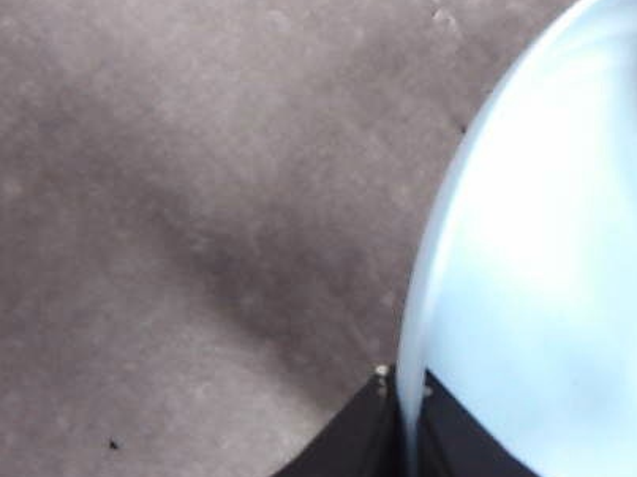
Input: Between the spot at pixel (566, 142) and the spot at pixel (203, 135), which is further from where the shot was taken?
(A) the spot at pixel (203, 135)
(B) the spot at pixel (566, 142)
Output: A
Input: Between the spot at pixel (346, 455) and the spot at pixel (313, 190), how much farther out is the latter?
(A) 316 mm
(B) 211 mm
Output: B
Input: Report the depth value at the spot at pixel (122, 383).
(A) 185 mm
(B) 281 mm
Output: B
Input: Measure the spot at pixel (346, 455) to the spot at pixel (566, 142), straight line.
(A) 98 mm
(B) 22 mm
(C) 10 mm
(D) 46 mm
Output: A
Input: How far off is the spot at pixel (348, 444) from the spot at pixel (599, 232)?
(A) 96 mm
(B) 46 mm
Output: A
Input: Need the closer of the spot at pixel (348, 444) and the spot at pixel (599, 232) to the camera.
(A) the spot at pixel (599, 232)
(B) the spot at pixel (348, 444)
Output: B
Input: how far is the spot at pixel (203, 135) from the spot at pixel (122, 383) in real life
(A) 50 mm
(B) 105 mm
(C) 221 mm
Output: B
